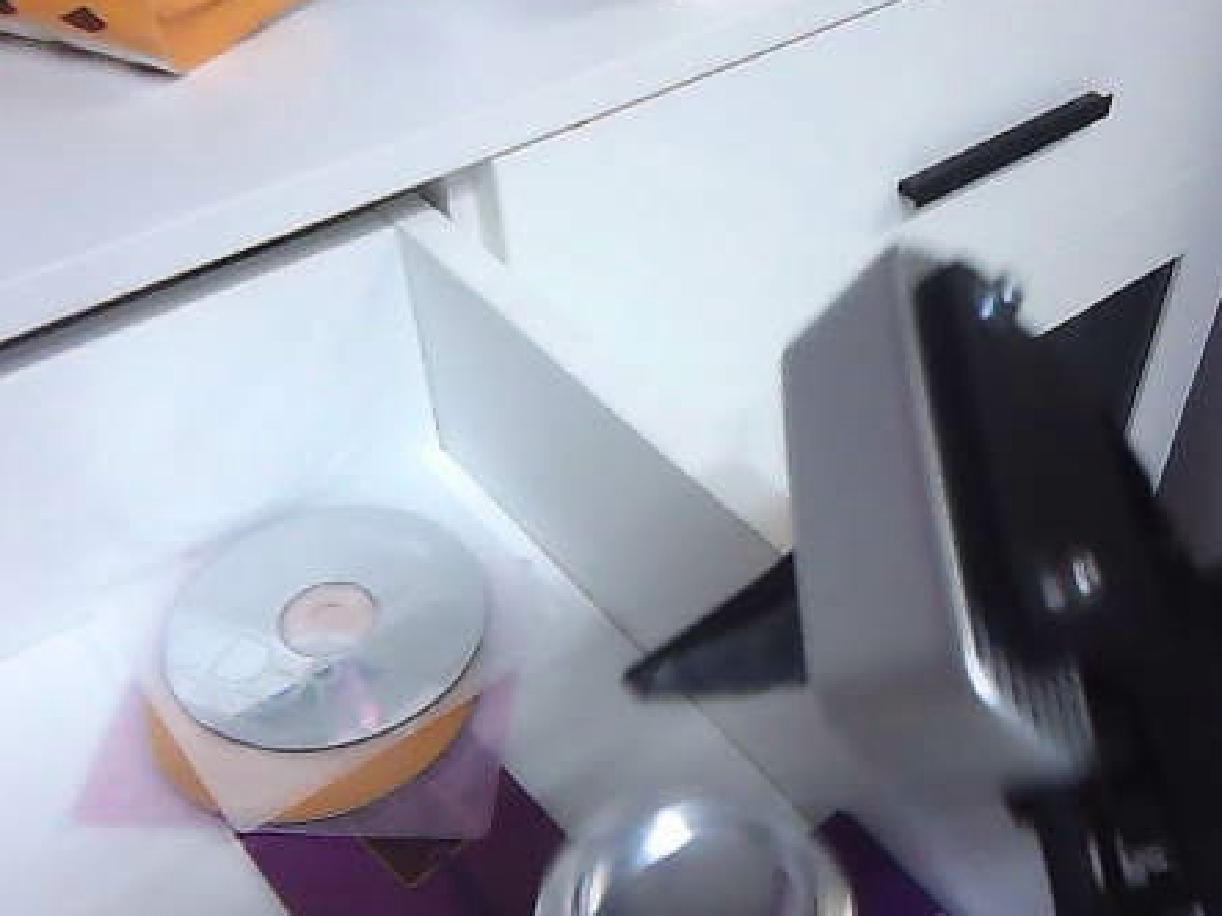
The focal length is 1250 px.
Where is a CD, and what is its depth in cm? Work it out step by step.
Pixel: (332, 622)
Edges: (166, 630), (484, 630)
Span in pixels = 484 - 166 = 318 px
Real span ≈ 11.8 cm
Depth = focal length * real span / span in pixels = 1250 * 11.8 / 318 = 46.4 cm
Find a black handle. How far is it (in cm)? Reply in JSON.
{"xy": [1074, 117], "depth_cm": 67.3}
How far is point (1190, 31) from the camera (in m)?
0.717
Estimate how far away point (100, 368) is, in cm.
41.1
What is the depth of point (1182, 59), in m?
0.731
